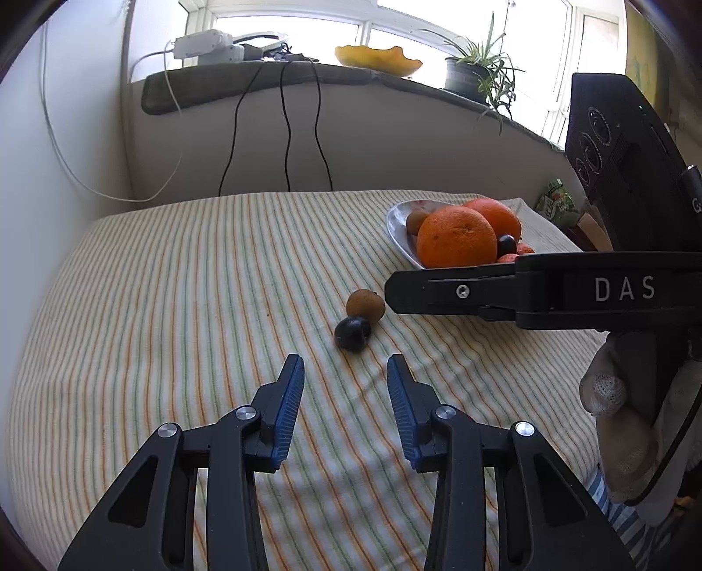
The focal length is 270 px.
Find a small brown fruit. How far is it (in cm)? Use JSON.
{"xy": [367, 304], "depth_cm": 18.4}
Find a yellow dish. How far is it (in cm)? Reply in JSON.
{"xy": [395, 66], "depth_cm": 38.6}
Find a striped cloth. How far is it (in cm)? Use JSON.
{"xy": [174, 310], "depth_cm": 17.4}
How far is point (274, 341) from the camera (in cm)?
17.3
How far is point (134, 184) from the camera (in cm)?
37.1
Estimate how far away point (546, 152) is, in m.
0.61
